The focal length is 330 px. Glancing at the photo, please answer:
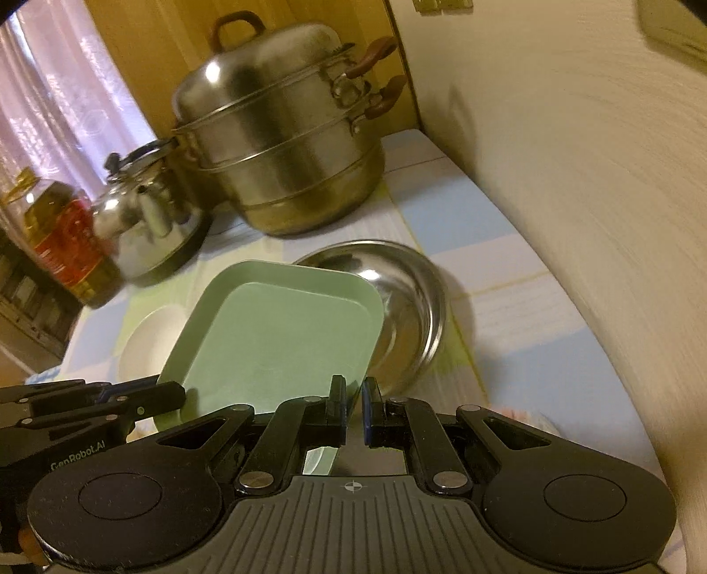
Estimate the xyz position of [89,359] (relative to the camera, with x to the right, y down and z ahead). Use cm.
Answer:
(-49.7, 10.5, 47.7)

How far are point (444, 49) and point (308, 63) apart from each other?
0.629ft

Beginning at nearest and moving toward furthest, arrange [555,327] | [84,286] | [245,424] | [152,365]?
[245,424] < [555,327] < [152,365] < [84,286]

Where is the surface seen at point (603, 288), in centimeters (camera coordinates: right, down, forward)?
(21.8, -1.4, 22.5)

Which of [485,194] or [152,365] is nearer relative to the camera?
[152,365]

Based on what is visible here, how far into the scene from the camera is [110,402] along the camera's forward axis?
5.18 inches

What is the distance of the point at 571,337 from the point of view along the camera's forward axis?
252 millimetres

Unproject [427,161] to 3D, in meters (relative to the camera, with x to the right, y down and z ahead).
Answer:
(0.127, -0.239, 0.506)

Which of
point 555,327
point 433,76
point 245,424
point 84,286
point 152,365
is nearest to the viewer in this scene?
point 245,424

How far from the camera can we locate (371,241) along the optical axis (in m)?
0.363

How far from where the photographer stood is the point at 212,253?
536 mm

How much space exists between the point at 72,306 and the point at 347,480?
2663mm

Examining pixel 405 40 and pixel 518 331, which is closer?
pixel 518 331

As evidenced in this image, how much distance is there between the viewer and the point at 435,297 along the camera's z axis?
0.289m

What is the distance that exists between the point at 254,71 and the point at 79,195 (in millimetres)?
511

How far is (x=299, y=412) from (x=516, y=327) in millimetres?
255

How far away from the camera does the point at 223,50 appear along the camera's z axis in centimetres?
29.9

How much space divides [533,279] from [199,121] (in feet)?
1.411

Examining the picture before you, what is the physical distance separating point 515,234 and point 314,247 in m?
0.264

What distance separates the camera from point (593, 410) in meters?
0.206

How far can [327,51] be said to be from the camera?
0.307 m

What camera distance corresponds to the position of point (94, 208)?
463 millimetres

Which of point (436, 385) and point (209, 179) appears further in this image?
point (209, 179)
